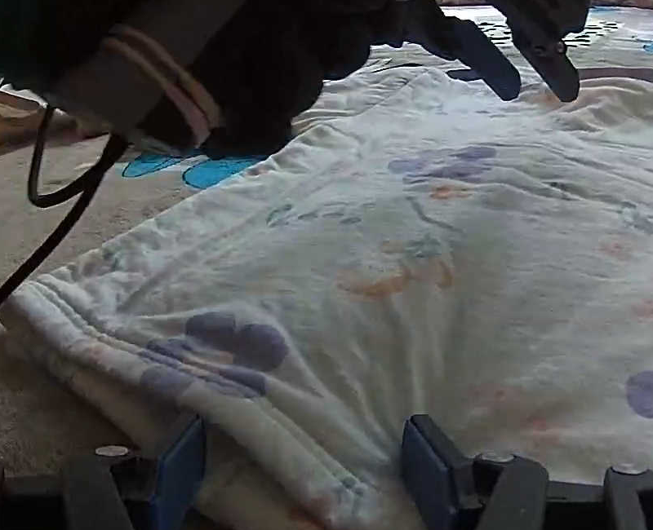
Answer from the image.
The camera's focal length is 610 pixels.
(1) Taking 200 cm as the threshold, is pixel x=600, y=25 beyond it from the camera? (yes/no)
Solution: No.
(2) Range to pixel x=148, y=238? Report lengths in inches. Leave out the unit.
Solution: 10.7
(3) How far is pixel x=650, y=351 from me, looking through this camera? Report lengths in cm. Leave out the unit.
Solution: 15.1
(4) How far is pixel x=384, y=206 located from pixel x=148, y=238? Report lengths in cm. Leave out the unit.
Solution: 10.8
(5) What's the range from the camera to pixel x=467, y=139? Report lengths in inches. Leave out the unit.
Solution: 12.5
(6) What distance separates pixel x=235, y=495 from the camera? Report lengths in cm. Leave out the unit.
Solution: 14.4
